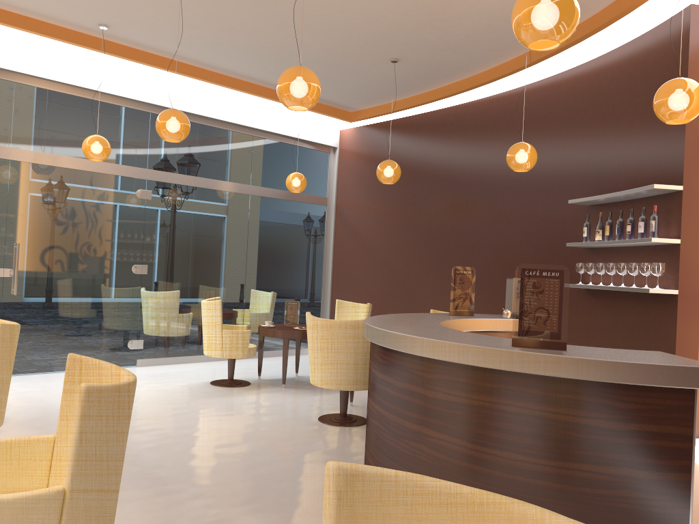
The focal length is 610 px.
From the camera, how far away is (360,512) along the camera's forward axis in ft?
4.27

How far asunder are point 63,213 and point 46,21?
85.7 inches

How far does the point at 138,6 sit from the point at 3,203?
2761 mm

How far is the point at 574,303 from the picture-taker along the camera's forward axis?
255 inches

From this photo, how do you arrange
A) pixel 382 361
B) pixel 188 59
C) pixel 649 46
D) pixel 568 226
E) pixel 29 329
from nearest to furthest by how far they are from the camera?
pixel 382 361, pixel 649 46, pixel 568 226, pixel 29 329, pixel 188 59

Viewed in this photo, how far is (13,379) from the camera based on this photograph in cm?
685

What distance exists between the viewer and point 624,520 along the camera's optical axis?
8.82ft

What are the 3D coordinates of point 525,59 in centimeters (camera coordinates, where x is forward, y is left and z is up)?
(687, -199, 230)

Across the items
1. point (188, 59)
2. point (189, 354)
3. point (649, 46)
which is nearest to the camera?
point (649, 46)

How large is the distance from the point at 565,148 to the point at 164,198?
5.17 metres

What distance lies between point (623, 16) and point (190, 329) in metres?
6.48

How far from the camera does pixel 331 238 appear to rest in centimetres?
1028

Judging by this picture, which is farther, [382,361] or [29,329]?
[29,329]

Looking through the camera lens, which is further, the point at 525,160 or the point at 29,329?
the point at 29,329

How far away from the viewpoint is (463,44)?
6.70 m

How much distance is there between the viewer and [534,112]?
23.7 ft

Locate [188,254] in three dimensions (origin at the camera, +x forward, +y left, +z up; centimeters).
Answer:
(852, 226, 10)

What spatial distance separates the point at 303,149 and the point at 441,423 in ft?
24.1

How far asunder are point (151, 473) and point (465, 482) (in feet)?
7.22

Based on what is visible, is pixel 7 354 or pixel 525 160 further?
pixel 525 160

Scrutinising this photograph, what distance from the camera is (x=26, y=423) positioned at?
5.12 m

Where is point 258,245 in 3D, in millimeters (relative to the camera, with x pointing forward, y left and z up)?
(9321, 1403, 258)

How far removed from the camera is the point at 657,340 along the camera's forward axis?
5.26 metres
